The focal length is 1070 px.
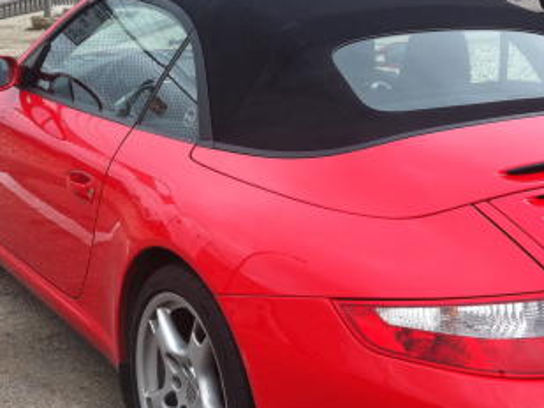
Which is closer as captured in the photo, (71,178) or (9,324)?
(71,178)

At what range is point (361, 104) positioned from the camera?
284cm

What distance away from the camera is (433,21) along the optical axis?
127 inches

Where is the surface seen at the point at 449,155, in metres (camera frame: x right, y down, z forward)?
(0.44, -0.12, 2.64)

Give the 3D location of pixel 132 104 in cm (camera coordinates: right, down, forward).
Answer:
(-42, -30, 336)

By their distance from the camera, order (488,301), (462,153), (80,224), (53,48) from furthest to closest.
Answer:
(53,48)
(80,224)
(462,153)
(488,301)

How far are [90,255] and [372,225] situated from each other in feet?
3.90

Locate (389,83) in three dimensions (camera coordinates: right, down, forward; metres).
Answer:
(0.33, -0.34, 2.98)

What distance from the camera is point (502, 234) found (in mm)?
2347

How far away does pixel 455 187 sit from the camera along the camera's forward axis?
2496 millimetres

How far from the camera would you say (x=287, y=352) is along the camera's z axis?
2.37 m

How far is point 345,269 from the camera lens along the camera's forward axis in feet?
7.67

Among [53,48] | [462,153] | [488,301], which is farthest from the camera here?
[53,48]

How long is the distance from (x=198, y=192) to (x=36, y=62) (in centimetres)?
153

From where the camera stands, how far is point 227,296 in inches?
100

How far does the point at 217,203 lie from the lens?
2.71 metres

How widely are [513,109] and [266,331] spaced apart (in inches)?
39.5

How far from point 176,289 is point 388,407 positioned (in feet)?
2.54

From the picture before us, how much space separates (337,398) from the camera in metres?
2.28

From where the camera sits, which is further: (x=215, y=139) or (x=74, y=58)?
(x=74, y=58)

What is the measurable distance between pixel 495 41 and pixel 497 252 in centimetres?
125

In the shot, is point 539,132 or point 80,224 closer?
point 539,132

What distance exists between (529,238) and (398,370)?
438 millimetres
